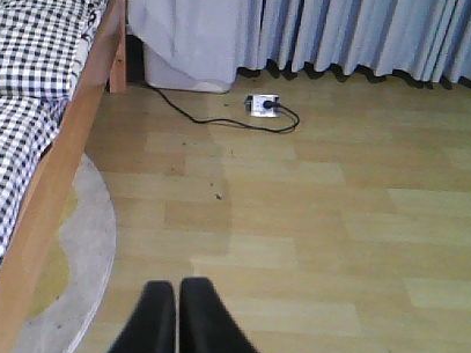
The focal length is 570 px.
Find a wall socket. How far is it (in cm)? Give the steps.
Pixel: (256, 107)
Opposite edges: (245, 105), (274, 105)
Apparent size = 274 - 245 = 29 px
Physical size ~ 10.7 cm
Depth = focal length * physical size / apparent size = 570 * 10.7 / 29 = 210.3 cm
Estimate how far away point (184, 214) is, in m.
1.607
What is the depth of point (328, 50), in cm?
229.9
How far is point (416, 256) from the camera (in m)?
1.507
